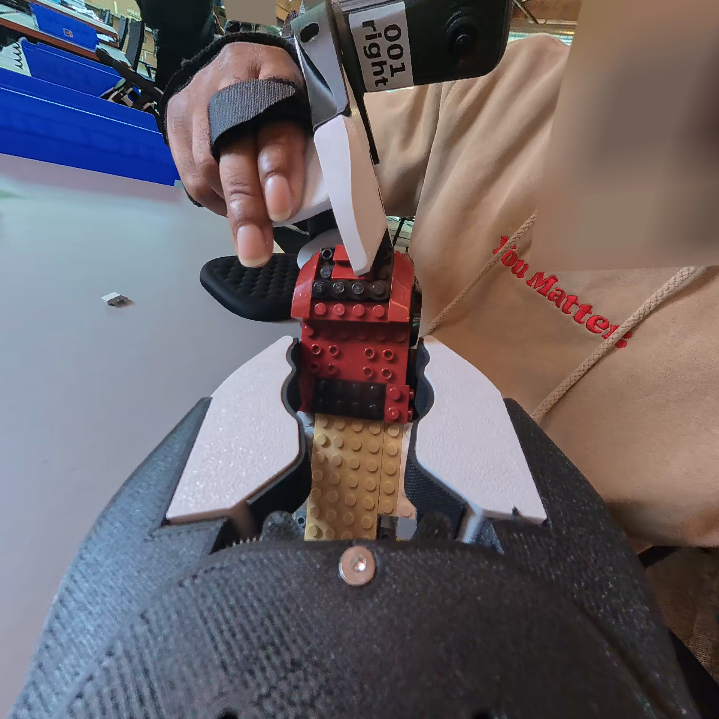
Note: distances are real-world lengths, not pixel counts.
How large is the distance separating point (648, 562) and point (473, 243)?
43.8 cm

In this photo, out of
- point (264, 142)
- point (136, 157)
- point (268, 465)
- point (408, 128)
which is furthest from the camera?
point (136, 157)

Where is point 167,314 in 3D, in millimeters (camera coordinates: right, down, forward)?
(-188, -44, 296)

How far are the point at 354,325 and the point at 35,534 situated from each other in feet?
0.605

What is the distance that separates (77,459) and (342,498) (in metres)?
0.165

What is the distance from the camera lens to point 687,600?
3.634ft

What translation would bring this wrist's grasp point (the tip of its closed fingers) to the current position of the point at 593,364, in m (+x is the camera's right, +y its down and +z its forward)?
(0.164, 0.013, 0.066)

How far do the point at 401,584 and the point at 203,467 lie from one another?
0.050m

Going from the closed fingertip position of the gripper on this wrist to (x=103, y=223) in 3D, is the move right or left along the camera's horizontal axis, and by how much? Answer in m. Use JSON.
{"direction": "left", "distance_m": 0.327}

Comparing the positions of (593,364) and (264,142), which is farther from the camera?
(593,364)

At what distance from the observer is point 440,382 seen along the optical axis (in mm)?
98

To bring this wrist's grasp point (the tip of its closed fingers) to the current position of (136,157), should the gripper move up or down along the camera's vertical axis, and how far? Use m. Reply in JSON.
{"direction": "up", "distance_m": 0.365}

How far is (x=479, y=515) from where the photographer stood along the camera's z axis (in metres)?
0.062

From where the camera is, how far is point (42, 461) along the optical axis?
169mm

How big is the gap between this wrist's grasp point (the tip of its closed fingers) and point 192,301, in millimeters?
259

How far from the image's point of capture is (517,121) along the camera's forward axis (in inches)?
9.75

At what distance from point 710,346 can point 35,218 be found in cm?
61.7

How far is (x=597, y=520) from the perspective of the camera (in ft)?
0.199

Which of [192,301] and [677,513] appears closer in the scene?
[677,513]

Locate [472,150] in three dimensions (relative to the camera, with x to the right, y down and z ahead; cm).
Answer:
(10.1, -18.7, 27.0)

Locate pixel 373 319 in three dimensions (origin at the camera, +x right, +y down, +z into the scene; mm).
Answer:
(5, -16, 118)

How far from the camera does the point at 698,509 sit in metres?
0.183

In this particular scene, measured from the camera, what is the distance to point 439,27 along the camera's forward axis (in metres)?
0.152

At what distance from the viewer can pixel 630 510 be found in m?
0.204

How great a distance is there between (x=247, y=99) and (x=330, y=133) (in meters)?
0.037

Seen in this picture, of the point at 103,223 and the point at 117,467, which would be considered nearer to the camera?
the point at 117,467

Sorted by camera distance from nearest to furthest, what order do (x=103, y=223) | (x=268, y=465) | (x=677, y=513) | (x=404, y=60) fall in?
(x=268, y=465)
(x=404, y=60)
(x=677, y=513)
(x=103, y=223)
